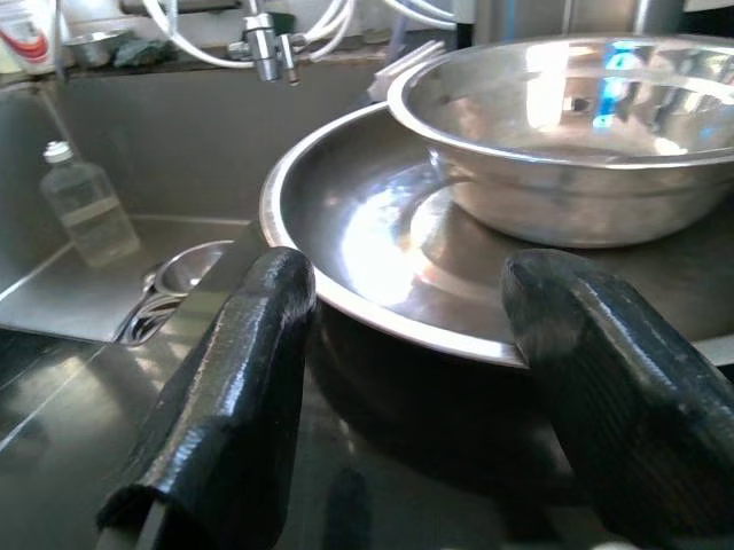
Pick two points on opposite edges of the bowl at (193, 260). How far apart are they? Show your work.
Actual span ≈ 8.6 cm
Endpoints: (161, 293), (213, 242)
Span in pixels = √((213 − 161)² + (293 − 242)²) = 73 px
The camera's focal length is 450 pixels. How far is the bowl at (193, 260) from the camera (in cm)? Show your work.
Depth = focal length × actual span / span in pixels = 450 × 8.6 / 73 = 53.0 cm
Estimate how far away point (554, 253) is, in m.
0.087
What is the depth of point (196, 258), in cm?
55.7
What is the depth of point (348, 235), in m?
0.187
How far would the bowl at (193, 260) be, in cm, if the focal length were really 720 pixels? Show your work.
Depth = focal length × actual span / span in pixels = 720 × 8.6 / 73 = 84.8 cm
